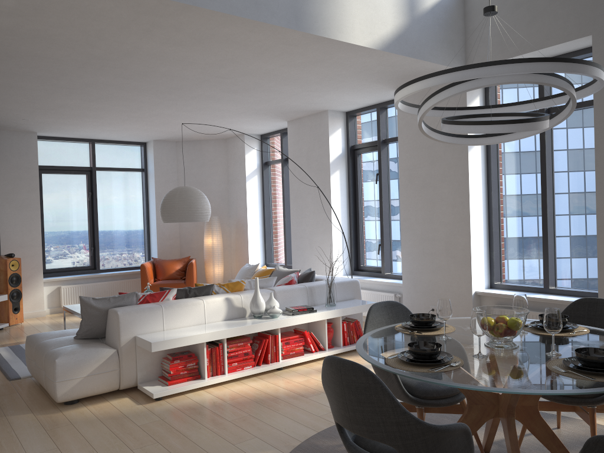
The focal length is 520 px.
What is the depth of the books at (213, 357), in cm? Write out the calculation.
Opposite edges: (212, 343), (214, 376)
Physical span: about 30.3 cm
Apparent span = sqrt((214 - 212)^2 + (376 - 343)^2) = 33 px
Distance = focal length * physical span / apparent span = 520 * 30.3 / 33 = 477.5 cm
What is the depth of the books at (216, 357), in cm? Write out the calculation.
Opposite edges: (214, 342), (216, 376)
Physical span: about 31.4 cm
Apparent span = sqrt((216 - 214)^2 + (376 - 342)^2) = 34 px
Distance = focal length * physical span / apparent span = 520 * 31.4 / 34 = 480.2 cm
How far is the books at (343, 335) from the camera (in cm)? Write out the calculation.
Opposite edges: (342, 321), (343, 346)
Physical span: about 27.3 cm
Apparent span = sqrt((343 - 342)^2 + (346 - 321)^2) = 25 px
Distance = focal length * physical span / apparent span = 520 * 27.3 / 25 = 567.8 cm
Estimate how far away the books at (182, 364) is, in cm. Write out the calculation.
Opposite edges: (161, 363), (197, 363)
Physical span: about 31.6 cm
Apparent span = 197 - 161 = 36 px
Distance = focal length * physical span / apparent span = 520 * 31.6 / 36 = 456.4 cm
